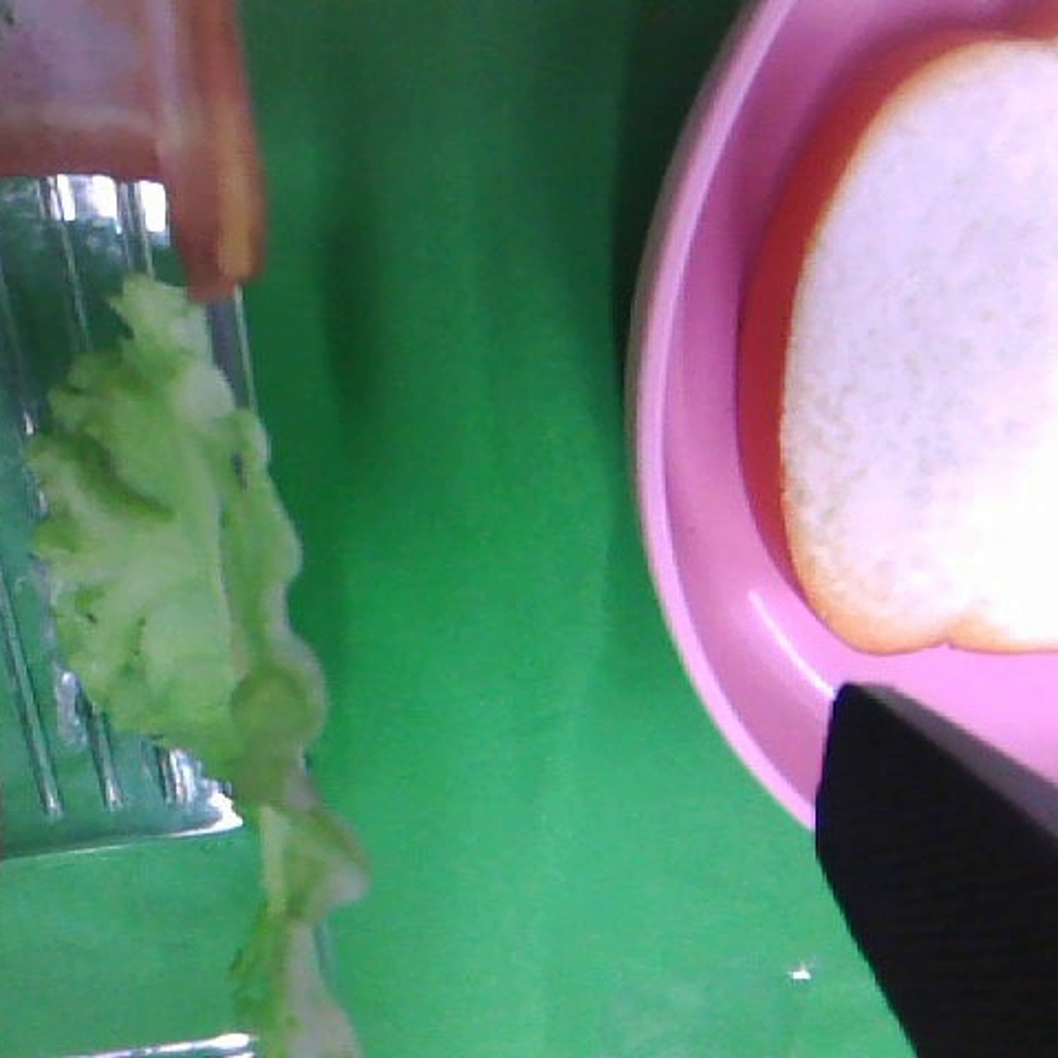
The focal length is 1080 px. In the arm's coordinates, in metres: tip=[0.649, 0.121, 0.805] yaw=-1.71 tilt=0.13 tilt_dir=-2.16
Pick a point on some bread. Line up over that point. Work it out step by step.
Bread: at (946, 320)
Where the gripper would land: (352, 496)
Gap right in the picture ≈ 0.080 m
Gap up in the picture ≈ 0.039 m
Picture right, in the arm's axes = (cos(yaw), sin(yaw)) = (cos(-1.71), sin(-1.71)) = (-0.139, -0.990)
Picture up, in the arm's axes = (-sin(yaw), cos(yaw)) = (0.990, -0.139)
Move = gap right × picture right + gap up × picture up = 0.080 × (-0.139, -0.990) + 0.039 × (0.990, -0.139) = (0.027, -0.085) m
New position = tip + move = (0.649, 0.121) + (0.027, -0.085) = (0.676, 0.036) m
Length of the move = √(0.027² + (-0.085)²) = 0.089 m
Already lined up (within 0.02 m)? 0.089 ≥ 0.02, so no
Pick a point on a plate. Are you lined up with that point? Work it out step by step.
Plate: at (765, 662)
Where the gripper would land: (352, 496)
Gap right in the picture ≈ 0.069 m
Gap up in the picture ≈ -0.024 m
Picture right, in the arm's axes = (cos(yaw), sin(yaw)) = (cos(-1.71), sin(-1.71)) = (-0.139, -0.990)
Picture up, in the arm's axes = (-sin(yaw), cos(yaw)) = (0.990, -0.139)
Move = gap right × picture right + gap up × picture up = 0.069 × (-0.139, -0.990) + (-0.024) × (0.990, -0.139) = (-0.033, -0.065) m
New position = tip + move = (0.649, 0.121) + (-0.033, -0.065) = (0.616, 0.056) m
Length of the move = √((-0.033)² + (-0.065)²) = 0.073 m
Lined up (within 0.02 m)? 0.073 ≥ 0.02, so no
